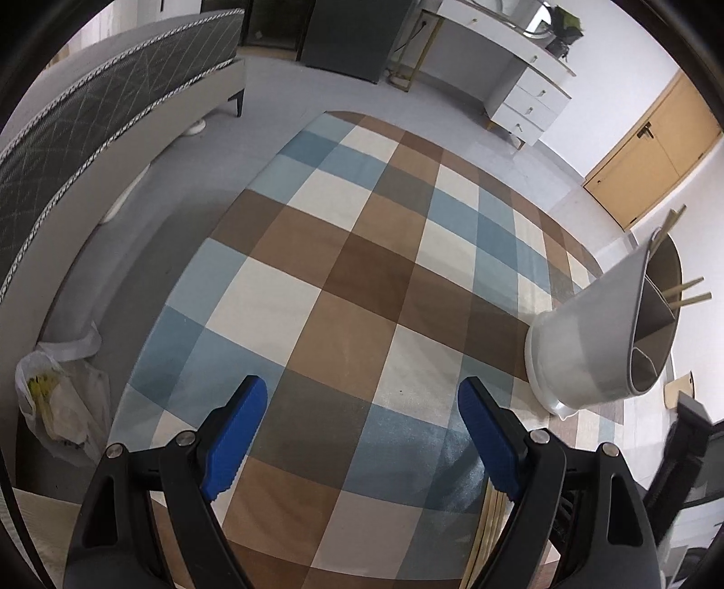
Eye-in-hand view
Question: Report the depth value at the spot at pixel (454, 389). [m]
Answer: 0.200 m

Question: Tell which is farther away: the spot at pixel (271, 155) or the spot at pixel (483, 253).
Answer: the spot at pixel (271, 155)

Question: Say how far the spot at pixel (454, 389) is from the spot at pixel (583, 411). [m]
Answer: 0.203 m

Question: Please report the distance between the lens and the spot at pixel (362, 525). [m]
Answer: 0.142 m

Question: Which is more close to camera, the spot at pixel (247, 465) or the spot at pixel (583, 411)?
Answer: the spot at pixel (247, 465)

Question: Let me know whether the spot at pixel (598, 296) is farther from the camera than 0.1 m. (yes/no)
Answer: yes

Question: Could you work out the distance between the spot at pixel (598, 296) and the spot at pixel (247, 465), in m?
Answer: 0.274 m

